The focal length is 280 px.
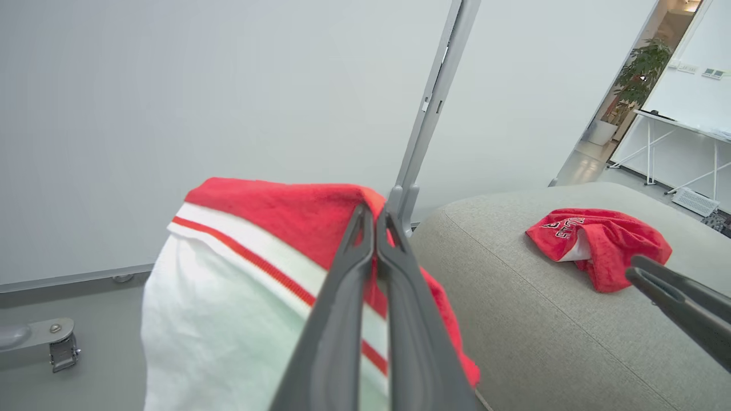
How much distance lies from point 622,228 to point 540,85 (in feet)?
2.440

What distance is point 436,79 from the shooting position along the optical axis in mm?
743

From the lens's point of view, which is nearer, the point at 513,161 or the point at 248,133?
the point at 248,133

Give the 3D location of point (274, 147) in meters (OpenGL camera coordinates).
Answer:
(-0.210, 0.161, -0.634)

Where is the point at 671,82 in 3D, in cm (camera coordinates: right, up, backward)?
(287.9, 127.8, -241.7)

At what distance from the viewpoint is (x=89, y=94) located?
430mm

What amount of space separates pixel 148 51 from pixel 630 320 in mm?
855

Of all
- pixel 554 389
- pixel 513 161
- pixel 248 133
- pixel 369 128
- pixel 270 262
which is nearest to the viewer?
pixel 270 262

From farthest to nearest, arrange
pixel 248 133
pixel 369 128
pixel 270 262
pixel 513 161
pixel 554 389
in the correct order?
pixel 513 161
pixel 369 128
pixel 248 133
pixel 554 389
pixel 270 262

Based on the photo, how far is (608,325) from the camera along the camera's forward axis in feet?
1.250

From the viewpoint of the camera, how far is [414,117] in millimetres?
777

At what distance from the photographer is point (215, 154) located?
1.905 ft

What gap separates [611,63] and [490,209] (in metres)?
1.051

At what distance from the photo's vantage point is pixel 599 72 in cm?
106.4

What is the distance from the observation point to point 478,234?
535 mm

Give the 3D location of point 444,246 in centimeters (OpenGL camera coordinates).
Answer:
(15.8, -5.9, -56.1)

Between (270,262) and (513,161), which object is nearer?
(270,262)

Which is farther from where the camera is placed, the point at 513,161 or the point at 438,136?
the point at 513,161

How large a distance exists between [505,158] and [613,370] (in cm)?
88.6

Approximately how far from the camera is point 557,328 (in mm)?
400

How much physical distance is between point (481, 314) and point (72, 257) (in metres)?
0.829

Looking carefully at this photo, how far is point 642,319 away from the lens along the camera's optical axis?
0.384 metres

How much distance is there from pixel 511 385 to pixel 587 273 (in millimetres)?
223
